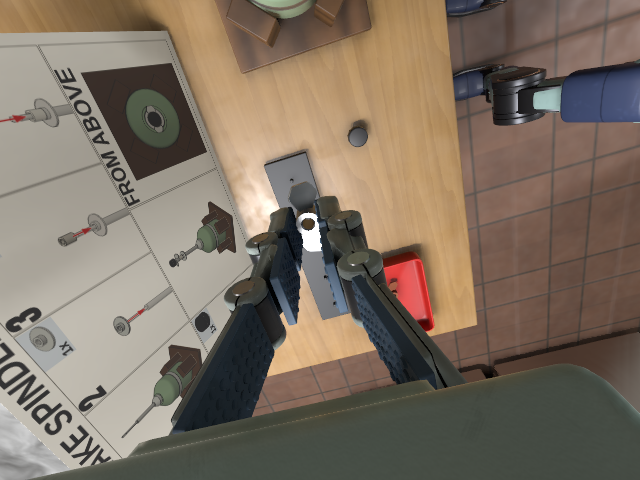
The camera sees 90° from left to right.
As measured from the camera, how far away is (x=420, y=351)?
0.07 m

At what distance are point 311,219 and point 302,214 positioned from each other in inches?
0.66

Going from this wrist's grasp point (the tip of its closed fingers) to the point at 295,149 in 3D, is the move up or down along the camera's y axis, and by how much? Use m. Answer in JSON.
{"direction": "up", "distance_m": 0.120}

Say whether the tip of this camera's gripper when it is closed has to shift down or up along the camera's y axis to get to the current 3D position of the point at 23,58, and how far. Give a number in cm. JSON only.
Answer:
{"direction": "up", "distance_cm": 14.4}

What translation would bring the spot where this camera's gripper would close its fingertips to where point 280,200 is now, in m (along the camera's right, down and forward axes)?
(-0.050, -0.054, 0.281)

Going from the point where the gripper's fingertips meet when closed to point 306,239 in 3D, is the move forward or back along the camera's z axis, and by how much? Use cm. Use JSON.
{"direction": "forward", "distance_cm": 2.5}

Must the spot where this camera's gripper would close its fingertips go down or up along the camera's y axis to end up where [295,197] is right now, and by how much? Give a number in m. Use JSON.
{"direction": "up", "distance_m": 0.022}

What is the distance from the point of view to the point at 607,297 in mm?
1532

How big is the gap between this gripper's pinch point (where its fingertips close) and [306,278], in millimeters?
359

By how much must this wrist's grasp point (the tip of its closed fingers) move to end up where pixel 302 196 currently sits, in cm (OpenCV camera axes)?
(-0.4, -2.3, 1.1)

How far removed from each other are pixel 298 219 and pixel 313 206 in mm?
16

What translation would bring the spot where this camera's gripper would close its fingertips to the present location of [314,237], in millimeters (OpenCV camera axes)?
(3, 1, 23)

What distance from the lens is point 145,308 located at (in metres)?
0.35

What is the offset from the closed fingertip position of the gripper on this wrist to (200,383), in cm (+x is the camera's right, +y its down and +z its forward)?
(-2.5, 3.9, -8.9)

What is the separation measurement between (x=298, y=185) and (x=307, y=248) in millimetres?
42

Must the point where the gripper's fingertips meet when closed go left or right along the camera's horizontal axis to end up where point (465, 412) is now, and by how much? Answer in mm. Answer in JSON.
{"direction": "right", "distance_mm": 24}

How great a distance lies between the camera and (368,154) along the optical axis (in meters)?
0.44

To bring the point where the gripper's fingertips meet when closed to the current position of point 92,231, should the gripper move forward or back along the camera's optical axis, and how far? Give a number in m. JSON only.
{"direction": "forward", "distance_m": 0.131}

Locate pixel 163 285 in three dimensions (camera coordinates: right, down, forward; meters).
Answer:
(-0.179, 0.052, 0.364)

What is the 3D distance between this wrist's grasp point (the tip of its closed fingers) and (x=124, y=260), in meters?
0.25
